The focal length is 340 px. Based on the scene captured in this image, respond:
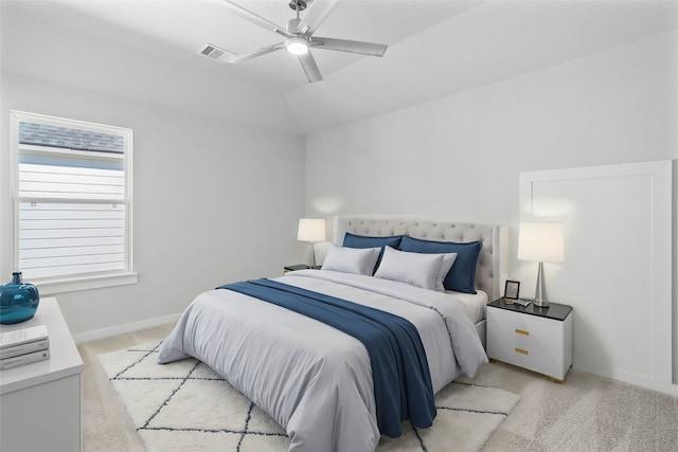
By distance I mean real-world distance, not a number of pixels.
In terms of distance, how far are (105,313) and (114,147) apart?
1718 millimetres

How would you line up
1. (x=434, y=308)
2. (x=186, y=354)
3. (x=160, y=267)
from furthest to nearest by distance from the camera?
(x=160, y=267) > (x=186, y=354) > (x=434, y=308)

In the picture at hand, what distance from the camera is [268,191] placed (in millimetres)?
4879

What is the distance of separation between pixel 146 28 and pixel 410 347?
3.21 meters

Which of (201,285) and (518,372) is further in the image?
(201,285)

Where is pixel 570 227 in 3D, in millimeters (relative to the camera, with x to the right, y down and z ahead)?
(1900, 9, 2832)

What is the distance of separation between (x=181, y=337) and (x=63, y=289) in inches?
57.3

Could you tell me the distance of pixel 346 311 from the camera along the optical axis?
2.26 metres

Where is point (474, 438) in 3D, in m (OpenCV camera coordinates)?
(0.74, 1.17, 1.89)

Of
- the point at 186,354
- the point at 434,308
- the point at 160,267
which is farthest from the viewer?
the point at 160,267

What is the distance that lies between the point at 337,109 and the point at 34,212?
131 inches

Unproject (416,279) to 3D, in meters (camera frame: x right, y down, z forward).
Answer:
(0.67, 0.46, 2.96)

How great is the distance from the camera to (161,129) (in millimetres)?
3826

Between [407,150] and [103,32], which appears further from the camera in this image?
[407,150]

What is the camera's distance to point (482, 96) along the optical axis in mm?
3344

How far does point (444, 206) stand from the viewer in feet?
12.1

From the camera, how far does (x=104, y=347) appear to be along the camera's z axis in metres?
3.20

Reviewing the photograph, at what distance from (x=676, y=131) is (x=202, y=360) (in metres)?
3.72

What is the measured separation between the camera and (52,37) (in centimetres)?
285

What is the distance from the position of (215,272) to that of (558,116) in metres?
4.00

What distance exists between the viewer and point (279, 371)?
1919 millimetres

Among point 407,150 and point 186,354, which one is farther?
point 407,150

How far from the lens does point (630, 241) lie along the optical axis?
2549 mm
